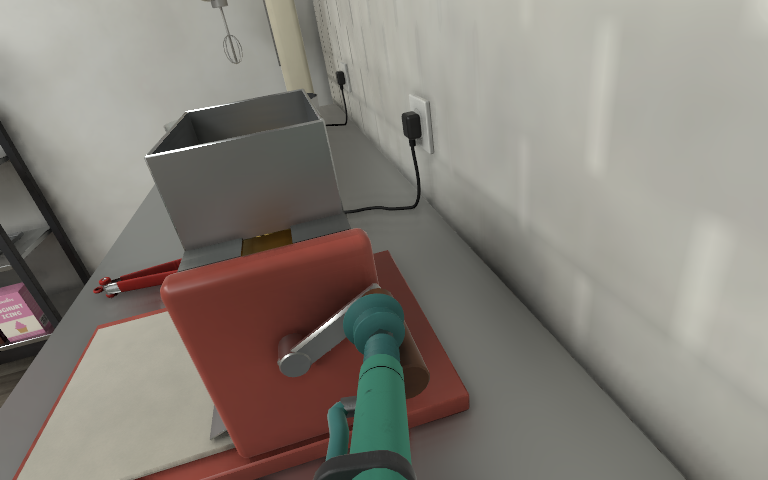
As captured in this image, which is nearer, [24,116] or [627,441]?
[627,441]

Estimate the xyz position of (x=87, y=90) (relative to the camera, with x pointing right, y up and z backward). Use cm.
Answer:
(-115.5, 58.2, -164.6)

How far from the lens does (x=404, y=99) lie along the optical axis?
30.47 inches

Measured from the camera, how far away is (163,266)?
669 millimetres

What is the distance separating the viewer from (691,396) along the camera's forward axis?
0.932ft

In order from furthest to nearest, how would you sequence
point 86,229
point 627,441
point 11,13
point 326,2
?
1. point 86,229
2. point 11,13
3. point 326,2
4. point 627,441

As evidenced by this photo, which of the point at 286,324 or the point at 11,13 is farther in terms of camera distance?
the point at 11,13

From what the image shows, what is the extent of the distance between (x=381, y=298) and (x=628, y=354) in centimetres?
23.8

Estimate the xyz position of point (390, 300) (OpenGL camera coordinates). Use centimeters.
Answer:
(0.3, -3.1, -21.9)

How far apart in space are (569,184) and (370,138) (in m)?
0.91

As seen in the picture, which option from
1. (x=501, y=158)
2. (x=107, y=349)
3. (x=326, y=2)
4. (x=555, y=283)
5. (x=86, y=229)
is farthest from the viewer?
(x=86, y=229)

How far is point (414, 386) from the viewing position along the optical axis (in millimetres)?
218

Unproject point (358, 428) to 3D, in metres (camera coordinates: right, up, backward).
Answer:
(-0.008, -0.057, -0.127)

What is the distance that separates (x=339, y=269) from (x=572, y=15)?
9.69 inches

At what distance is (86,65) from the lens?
161.1cm

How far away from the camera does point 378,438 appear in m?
0.12

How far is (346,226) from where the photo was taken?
304mm

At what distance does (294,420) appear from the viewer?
1.107ft

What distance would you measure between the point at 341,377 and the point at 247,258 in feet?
0.40

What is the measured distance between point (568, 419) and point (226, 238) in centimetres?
31.6

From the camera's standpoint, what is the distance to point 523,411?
0.37 m

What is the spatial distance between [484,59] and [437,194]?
0.983 ft

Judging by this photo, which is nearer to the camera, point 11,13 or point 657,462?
point 657,462
